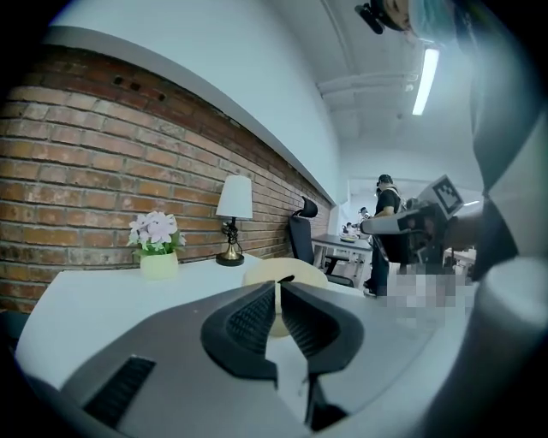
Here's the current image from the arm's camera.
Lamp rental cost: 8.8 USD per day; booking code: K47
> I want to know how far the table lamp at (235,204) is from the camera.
50.4 cm.
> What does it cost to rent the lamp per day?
Renting the lamp costs 8.8 USD per day.
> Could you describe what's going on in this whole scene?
This is a wide, fisheye-like view from a gripper over a white table, with potted flowers and a lamp standing near a brick wall. In the background, a person in dark clothes stands near a desk and an office chair. A ceiling light shines overhead, and part of the view is pixelated.
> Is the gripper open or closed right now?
The gripper's jaws look closed or nearly closed, with their tips close together.
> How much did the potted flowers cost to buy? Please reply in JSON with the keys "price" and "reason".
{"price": null, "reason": "The photo doesn't show what the potted flowers cost."}
